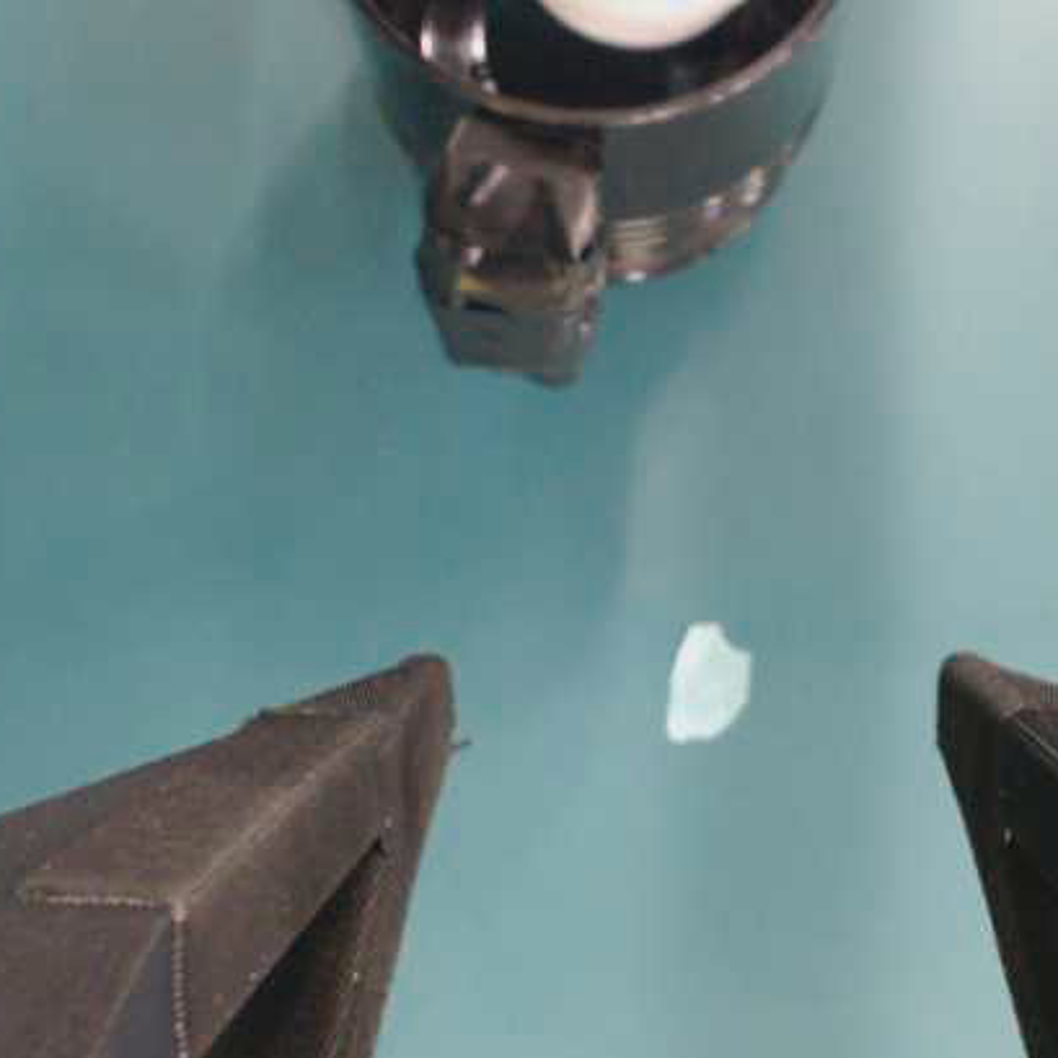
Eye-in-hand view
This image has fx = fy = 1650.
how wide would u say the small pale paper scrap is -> approx. 0.013 m
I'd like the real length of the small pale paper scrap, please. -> approx. 0.019 m
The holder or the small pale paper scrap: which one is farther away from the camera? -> the small pale paper scrap
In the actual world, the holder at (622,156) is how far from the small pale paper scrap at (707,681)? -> approx. 0.084 m
